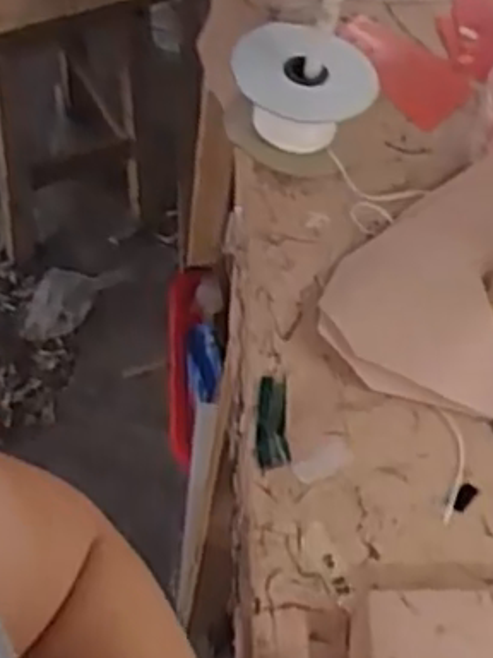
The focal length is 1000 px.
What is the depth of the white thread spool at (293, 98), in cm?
65.0
